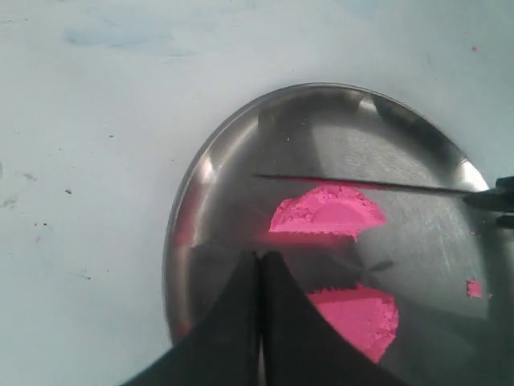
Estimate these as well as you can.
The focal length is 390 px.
how far sideways is the blade at (x=375, y=185) from the tool tip
right 83 mm
How far is the blade at (x=375, y=185) in front of your fingers, counting only the gripper's forward direction?
160 mm
